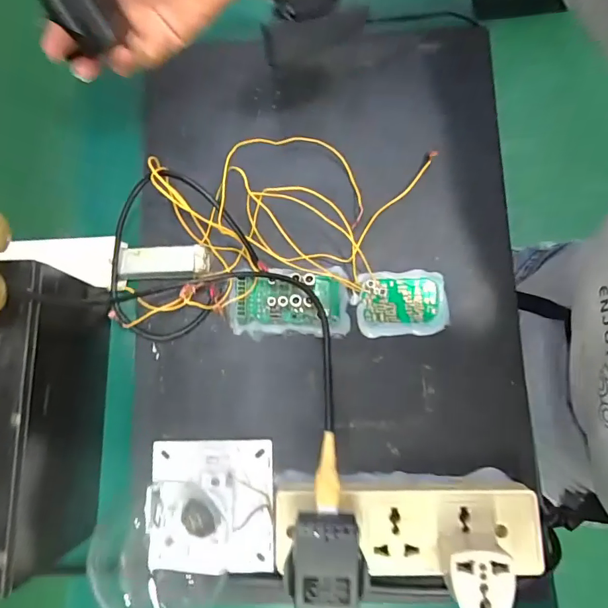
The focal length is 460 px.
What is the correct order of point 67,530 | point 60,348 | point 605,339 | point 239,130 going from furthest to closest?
1. point 239,130
2. point 60,348
3. point 67,530
4. point 605,339

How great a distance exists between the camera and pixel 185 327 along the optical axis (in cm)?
35.3

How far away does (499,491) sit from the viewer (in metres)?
0.300

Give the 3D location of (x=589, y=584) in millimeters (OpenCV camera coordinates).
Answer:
(657, 646, 1066)

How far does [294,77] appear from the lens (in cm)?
37.9

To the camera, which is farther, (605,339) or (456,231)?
(456,231)

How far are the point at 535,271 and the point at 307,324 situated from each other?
28.4cm

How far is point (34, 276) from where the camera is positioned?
26.3 cm

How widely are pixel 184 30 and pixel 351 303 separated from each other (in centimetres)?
22.8

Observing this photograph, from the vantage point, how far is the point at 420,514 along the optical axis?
30.0 centimetres

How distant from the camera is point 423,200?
37.5cm

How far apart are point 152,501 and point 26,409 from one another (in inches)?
4.75

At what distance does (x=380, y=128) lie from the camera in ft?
1.262

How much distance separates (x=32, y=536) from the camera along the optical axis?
30.4 centimetres

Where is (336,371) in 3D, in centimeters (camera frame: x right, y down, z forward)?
(2.4, 5.1, 34.6)

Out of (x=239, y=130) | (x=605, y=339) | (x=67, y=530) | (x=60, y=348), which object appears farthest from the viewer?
(x=239, y=130)

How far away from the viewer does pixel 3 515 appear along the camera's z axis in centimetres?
23.7

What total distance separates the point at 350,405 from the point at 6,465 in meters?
0.219

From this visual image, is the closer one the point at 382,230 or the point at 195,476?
the point at 195,476

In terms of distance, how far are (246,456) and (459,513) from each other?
15.0 cm

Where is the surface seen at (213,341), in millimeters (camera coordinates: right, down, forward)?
(-70, 29, 350)

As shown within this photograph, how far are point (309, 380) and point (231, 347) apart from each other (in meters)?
0.065

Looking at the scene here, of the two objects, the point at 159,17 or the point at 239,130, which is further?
the point at 239,130
